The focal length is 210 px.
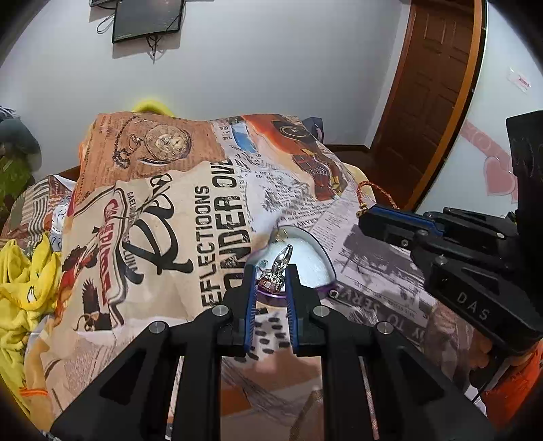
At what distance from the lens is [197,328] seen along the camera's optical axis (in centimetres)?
6.6

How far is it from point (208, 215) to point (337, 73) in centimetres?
169.7

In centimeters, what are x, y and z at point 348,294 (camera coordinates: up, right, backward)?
(-9.2, 9.2, -22.8)

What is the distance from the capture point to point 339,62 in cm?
126.7

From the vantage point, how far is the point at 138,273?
19.1 centimetres

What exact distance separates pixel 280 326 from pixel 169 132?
52.2cm

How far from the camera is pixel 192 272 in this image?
0.749 ft

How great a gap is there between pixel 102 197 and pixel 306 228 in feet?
1.368

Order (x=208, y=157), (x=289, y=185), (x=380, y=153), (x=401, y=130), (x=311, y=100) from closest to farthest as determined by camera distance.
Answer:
(x=289, y=185) < (x=208, y=157) < (x=311, y=100) < (x=401, y=130) < (x=380, y=153)

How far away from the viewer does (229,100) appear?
3.978ft

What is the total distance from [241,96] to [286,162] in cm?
99.7

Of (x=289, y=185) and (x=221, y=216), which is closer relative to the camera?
(x=221, y=216)

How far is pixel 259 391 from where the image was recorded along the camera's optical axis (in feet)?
0.413

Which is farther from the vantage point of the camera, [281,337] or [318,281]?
[318,281]

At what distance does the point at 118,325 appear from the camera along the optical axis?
0.146m

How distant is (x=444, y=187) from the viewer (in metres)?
0.891

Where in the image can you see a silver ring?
(279, 268)

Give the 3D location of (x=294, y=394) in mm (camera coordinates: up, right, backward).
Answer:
(-152, 19, -131)

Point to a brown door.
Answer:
(438,85)

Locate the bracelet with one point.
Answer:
(375, 190)

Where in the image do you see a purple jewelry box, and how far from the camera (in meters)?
(311,261), 0.239 meters
